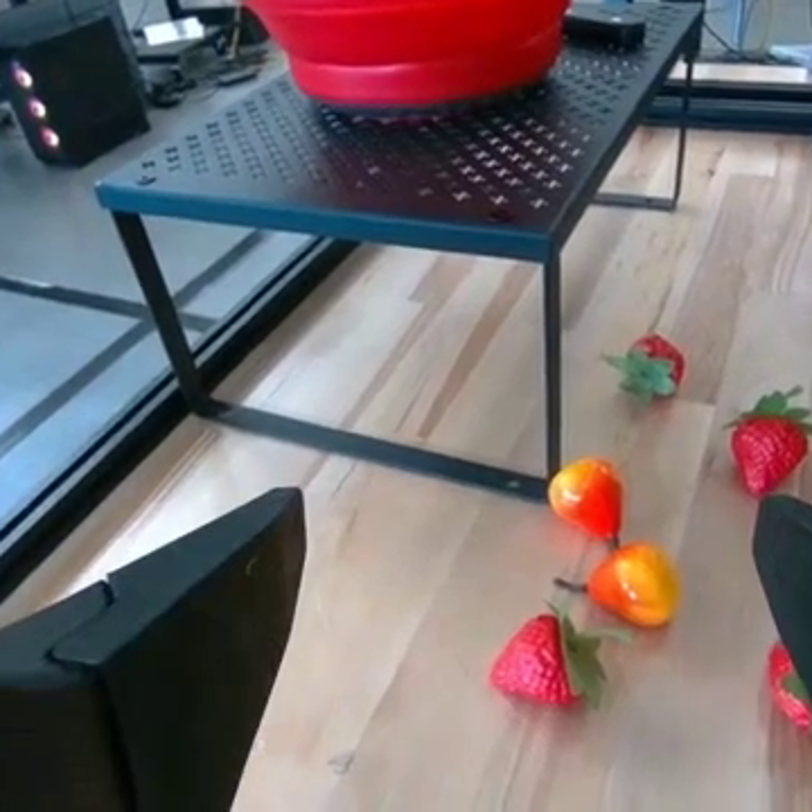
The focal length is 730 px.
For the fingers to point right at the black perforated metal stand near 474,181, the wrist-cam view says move up.
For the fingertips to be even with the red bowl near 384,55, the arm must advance 0.257 m.
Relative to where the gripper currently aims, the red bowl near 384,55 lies 0.049 m to the left and 0.094 m up.
